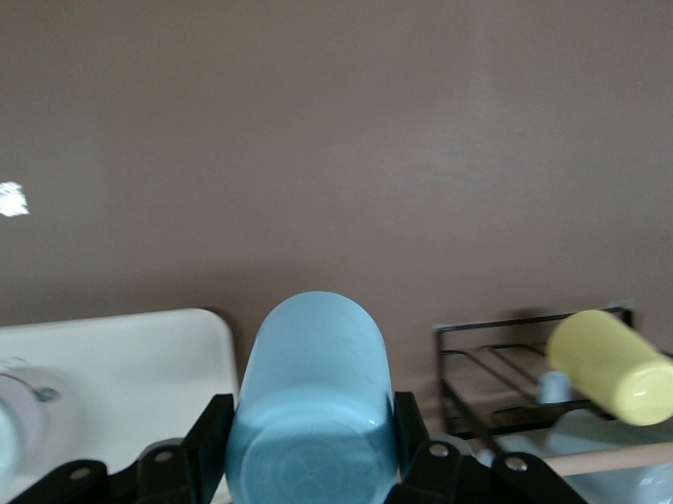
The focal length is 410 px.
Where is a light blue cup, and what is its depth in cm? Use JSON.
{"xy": [311, 438], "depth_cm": 12.6}
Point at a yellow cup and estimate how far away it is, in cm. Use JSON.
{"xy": [613, 366], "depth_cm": 32.5}
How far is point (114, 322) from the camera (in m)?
0.43
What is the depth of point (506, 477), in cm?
9.9
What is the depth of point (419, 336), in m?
0.46
